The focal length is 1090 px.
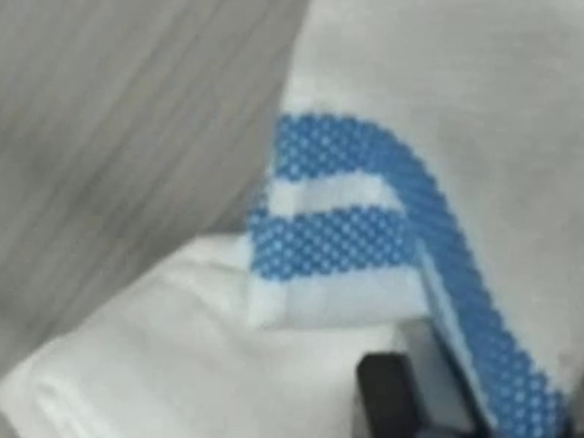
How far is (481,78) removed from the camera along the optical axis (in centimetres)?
15.2

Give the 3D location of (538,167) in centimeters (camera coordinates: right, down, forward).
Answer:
(3.4, -0.7, 15.1)

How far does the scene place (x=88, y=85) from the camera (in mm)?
192

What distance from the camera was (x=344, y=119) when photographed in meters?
0.156

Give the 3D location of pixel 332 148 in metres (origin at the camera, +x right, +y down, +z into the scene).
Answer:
(0.006, -0.010, 0.155)

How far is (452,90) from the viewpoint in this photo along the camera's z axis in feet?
0.502

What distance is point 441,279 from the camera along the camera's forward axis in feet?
0.495

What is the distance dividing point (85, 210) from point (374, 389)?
76 millimetres

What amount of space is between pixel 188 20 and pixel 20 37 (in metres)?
0.030

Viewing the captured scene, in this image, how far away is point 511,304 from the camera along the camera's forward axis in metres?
0.151

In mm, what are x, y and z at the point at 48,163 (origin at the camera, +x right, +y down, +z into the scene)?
(-44, -10, 199)

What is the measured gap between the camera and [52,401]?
18.0 cm

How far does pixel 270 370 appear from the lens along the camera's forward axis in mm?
172

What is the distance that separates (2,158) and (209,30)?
46mm

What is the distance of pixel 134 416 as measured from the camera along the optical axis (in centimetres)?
17.6

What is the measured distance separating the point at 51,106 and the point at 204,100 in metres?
0.028
